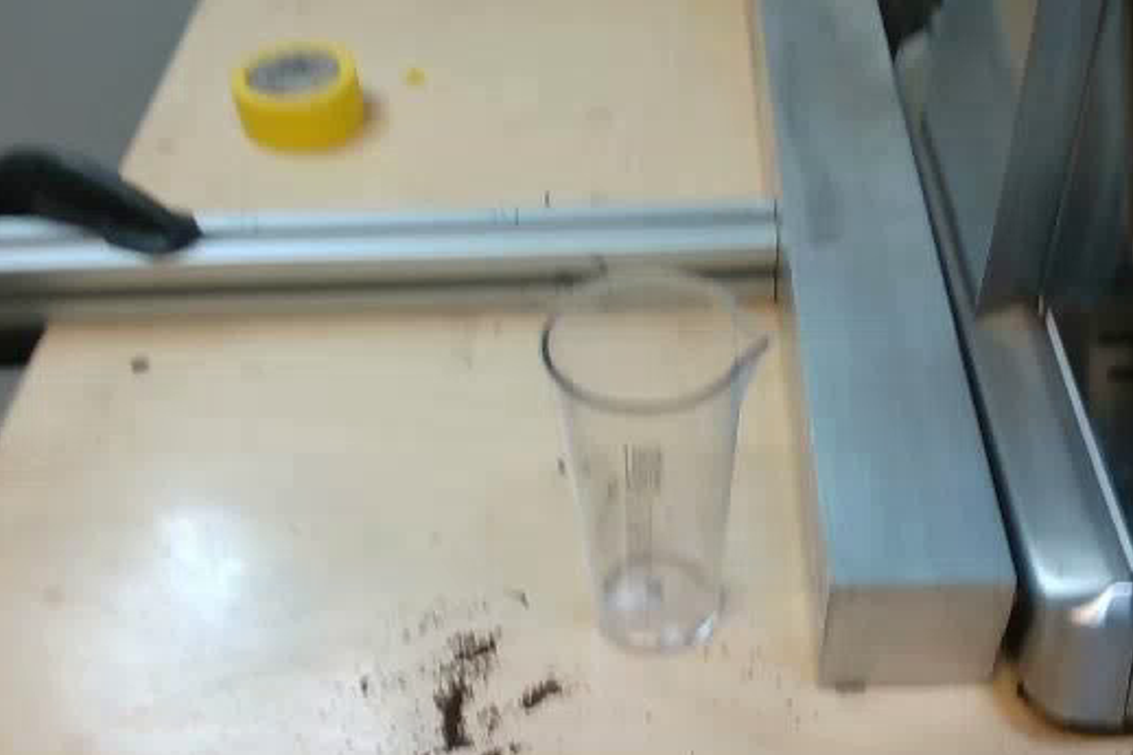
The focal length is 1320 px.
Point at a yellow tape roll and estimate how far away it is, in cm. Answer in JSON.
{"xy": [296, 97], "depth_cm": 57.5}
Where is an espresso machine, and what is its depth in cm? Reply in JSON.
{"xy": [1081, 589], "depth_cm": 35.4}
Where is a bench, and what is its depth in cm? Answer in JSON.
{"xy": [206, 567], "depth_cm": 43.4}
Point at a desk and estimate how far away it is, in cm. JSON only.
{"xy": [272, 567], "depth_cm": 43.3}
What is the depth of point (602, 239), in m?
0.500
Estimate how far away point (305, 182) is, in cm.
57.0
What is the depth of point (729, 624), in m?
0.414
